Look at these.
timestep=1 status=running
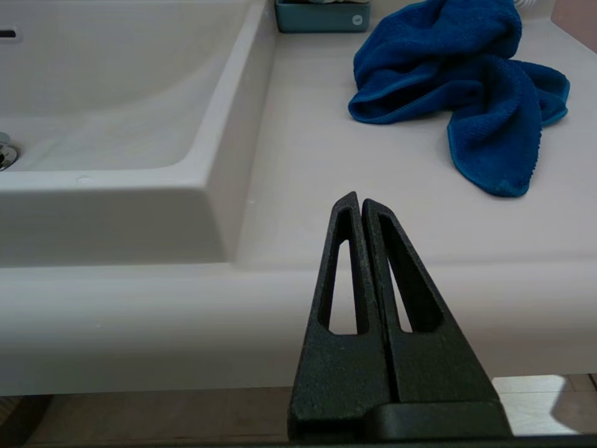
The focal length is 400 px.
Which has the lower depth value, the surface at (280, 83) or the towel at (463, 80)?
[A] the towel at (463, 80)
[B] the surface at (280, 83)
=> [A] the towel at (463, 80)
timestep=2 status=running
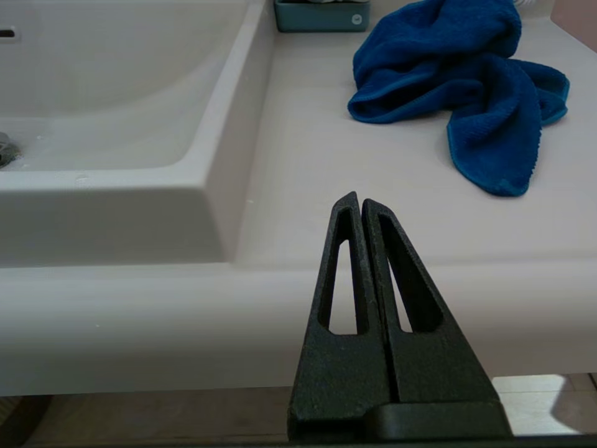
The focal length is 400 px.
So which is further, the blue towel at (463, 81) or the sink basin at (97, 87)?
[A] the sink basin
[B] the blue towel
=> [A] the sink basin
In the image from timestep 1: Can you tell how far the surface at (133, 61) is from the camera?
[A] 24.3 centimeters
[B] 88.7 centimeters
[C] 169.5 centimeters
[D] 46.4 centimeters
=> [D] 46.4 centimeters
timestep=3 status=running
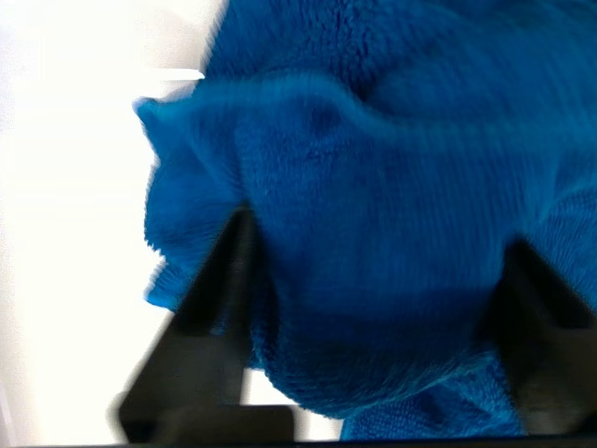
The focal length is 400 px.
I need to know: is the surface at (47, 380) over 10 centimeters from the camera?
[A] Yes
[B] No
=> [A] Yes
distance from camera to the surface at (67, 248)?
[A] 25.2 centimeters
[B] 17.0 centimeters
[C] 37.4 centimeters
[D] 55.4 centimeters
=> [B] 17.0 centimeters
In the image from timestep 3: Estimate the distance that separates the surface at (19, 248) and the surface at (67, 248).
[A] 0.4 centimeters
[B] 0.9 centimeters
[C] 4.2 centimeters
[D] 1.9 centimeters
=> [D] 1.9 centimeters
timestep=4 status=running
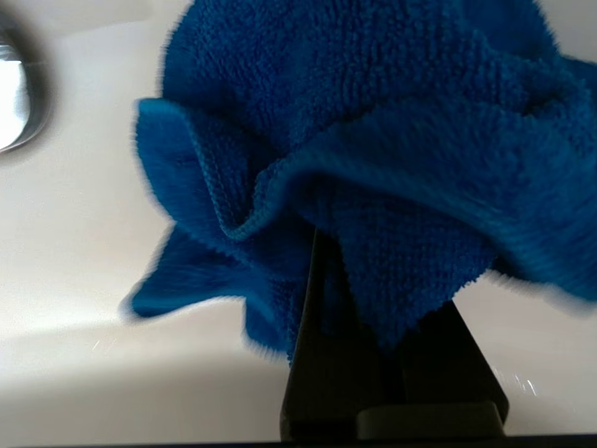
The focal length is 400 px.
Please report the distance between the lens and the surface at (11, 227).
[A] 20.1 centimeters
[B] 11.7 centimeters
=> [A] 20.1 centimeters
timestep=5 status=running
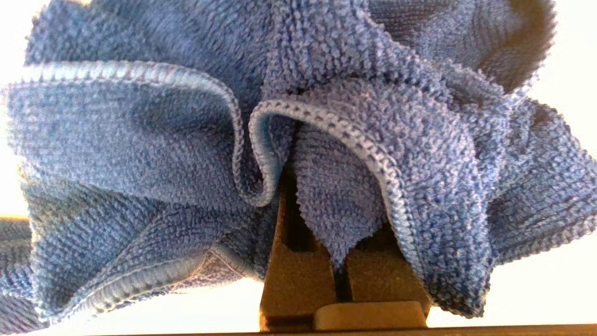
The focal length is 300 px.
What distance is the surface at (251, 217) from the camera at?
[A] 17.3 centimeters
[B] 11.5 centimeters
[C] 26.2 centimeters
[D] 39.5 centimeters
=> [B] 11.5 centimeters
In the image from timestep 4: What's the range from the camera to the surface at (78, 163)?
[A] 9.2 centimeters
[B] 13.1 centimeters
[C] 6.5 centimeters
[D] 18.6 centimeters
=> [D] 18.6 centimeters
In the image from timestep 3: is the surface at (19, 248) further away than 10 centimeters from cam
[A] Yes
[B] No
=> [A] Yes
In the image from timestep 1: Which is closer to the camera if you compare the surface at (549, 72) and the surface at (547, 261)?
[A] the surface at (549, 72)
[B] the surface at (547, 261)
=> [B] the surface at (547, 261)
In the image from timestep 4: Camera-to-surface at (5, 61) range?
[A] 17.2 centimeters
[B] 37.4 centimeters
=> [A] 17.2 centimeters
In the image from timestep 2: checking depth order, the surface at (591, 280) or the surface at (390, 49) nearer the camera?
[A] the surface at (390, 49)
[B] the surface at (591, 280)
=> [B] the surface at (591, 280)
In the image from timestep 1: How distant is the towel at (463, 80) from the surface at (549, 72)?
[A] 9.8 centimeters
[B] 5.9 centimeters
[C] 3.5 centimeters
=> [A] 9.8 centimeters
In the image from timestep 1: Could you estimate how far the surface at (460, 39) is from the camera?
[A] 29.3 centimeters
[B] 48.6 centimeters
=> [A] 29.3 centimeters
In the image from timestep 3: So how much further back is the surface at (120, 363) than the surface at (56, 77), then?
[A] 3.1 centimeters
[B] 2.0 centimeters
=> [A] 3.1 centimeters
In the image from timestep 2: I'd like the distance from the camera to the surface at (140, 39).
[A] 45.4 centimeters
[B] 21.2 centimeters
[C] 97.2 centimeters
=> [A] 45.4 centimeters
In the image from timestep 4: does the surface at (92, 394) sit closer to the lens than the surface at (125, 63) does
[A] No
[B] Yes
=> [A] No
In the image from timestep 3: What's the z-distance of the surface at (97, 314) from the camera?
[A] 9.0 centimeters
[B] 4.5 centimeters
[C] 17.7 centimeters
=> [C] 17.7 centimeters
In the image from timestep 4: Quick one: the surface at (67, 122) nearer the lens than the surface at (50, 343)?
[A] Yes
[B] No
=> [A] Yes
